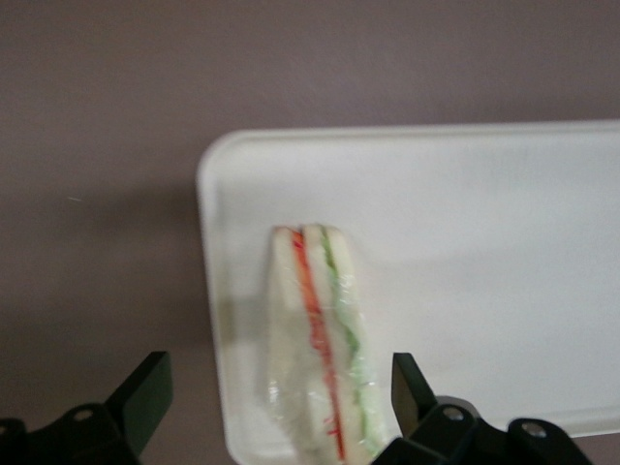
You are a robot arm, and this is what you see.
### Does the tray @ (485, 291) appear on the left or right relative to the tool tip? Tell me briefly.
right

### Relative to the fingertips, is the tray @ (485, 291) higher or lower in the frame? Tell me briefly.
The tray @ (485, 291) is higher in the frame.

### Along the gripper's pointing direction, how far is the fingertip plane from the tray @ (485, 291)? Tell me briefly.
13.3 centimeters forward.

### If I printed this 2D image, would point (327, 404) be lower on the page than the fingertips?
Yes.

